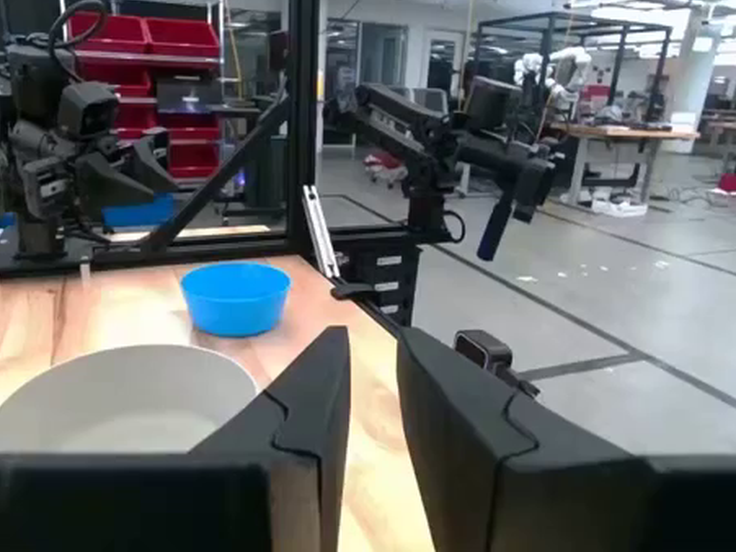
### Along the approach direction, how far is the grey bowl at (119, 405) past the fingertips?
~23.9cm

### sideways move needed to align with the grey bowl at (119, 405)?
16.7cm to the left

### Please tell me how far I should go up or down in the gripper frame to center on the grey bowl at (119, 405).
18.1cm down

